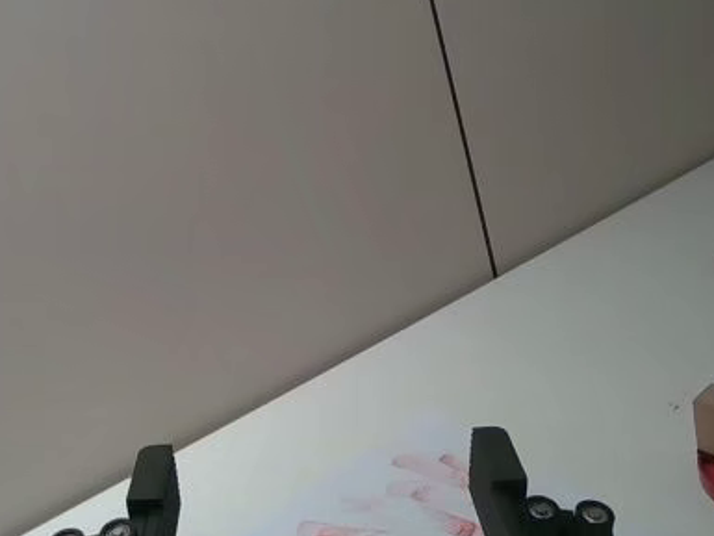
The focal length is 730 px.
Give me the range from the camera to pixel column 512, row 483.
172 mm
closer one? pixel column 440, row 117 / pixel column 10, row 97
pixel column 10, row 97
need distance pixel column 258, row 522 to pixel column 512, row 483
281 mm
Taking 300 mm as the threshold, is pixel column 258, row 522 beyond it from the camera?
yes
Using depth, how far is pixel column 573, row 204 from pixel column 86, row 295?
438 mm
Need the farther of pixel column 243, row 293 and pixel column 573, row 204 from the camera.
pixel column 573, row 204
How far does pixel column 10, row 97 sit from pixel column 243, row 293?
202 mm
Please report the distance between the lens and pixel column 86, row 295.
451 mm
